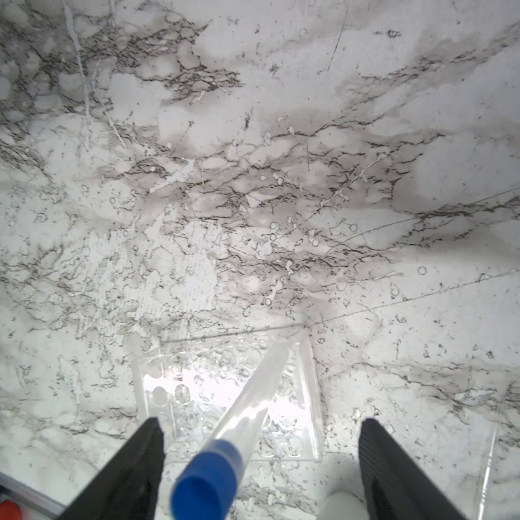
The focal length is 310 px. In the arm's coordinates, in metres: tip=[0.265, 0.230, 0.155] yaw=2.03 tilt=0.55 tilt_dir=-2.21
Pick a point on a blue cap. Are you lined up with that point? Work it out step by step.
Blue cap: at (203, 494)
Where the gripper would land: (309, 337)
Gap right in the image ≈ -0.014 m
Gap up in the image ≈ -0.012 m
Image right, in the arm's axes = (cos(yaw), sin(yaw)) = (cos(2.03), sin(2.03)) = (-0.443, 0.896)
Image up, in the arm's axes = (-sin(yaw), cos(yaw)) = (-0.896, -0.443)
Move = gap right · image right + gap up · image up = -0.014 · (-0.443, 0.896) + (-0.012) · (-0.896, -0.443) = (0.017, -0.007) m
Goal = tip + move = (0.265, 0.230) + (0.017, -0.007) = (0.282, 0.223) m
Length of the move = √(0.017² + (-0.007)²) = 0.018 m
Lined up (within 0.02 m)? 0.018 < 0.02, so yes
